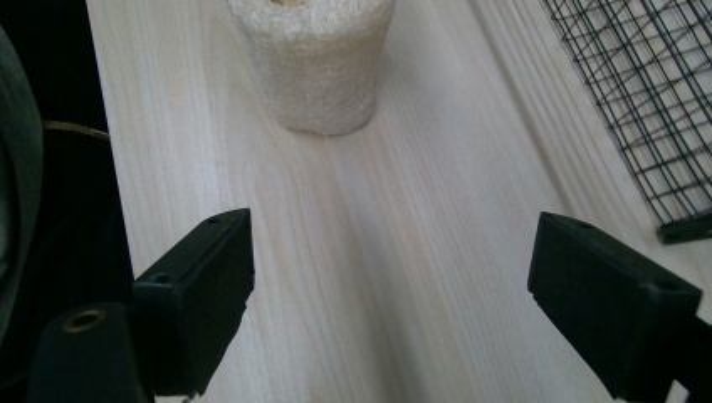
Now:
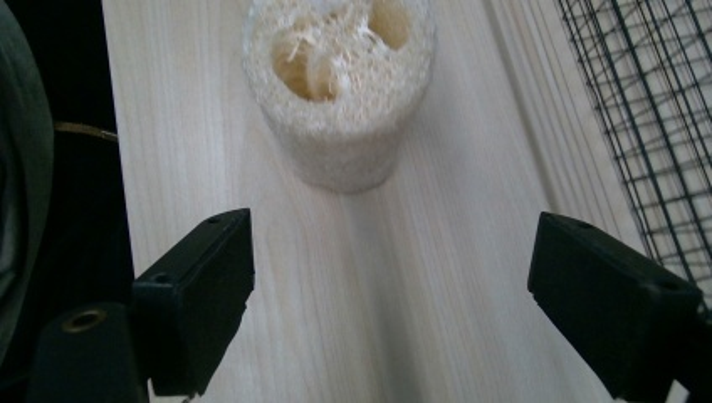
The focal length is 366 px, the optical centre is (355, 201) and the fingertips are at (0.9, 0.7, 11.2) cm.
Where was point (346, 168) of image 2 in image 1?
[327, 99]
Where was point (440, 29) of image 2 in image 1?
out of view
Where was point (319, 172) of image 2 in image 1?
[302, 107]
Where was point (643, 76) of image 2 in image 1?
[615, 25]
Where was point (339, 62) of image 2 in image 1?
out of view
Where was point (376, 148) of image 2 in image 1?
[355, 70]
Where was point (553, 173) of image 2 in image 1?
[531, 105]
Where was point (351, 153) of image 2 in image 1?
[330, 73]
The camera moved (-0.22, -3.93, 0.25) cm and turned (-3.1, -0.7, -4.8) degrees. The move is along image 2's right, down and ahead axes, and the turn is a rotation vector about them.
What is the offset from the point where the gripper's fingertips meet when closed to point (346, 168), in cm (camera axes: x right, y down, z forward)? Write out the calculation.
Match in image 1: (327, 99)
Lens distortion: small
Corrected for the turn = (327, 99) rotated by (3.1, 0.7, 4.8) degrees = (341, 76)
Shift in y = 76 - 168 = -92 px
Pixels from centre = 76 - 201 = -125 px
Depth = (focal length · move down - pixels from centre · move ahead) / shift = (366 · (-3.93) - (-125) · 0.25) / (-92) = (-1438.38 - (-31.25)) / (-92) = -1407.13 / (-92) = 15.3 cm
Right of the camera = (x - centre x) · depth / focal length = (346 - 355) · 15.3 / 366 = -0.4 cm
Down from the camera = (y - centre y) · depth / focal length = (168 - 201) · 15.3 / 366 = -1.4 cm
From the fingertips = (right, down, depth) - fingertips = (-0.4, -1.4, 15.3) - (0.9, 0.7, 11.2) = (-1.3, -2.1, 4.1) cm
Would closing now pinch that exact spot? no
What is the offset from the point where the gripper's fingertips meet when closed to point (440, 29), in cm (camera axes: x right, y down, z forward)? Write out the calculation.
Match in image 1: out of view, so can't triangulate
Depth ≈ 19.8 cm
Right of the camera = (x - centre x) · depth / focal length = (440 - 355) · 19.8 / 366 = 4.6 cm
Down from the camera = (y - centre y) · depth / focal length = (29 - 201) · 19.8 / 366 = -9.3 cm
From the fingertips = (right, down, depth) - fingertips = (4.6, -9.3, 19.8) - (0.9, 0.7, 11.2) = (3.7, -10.0, 8.6) cm
Would closing now pinch that exact spot? no
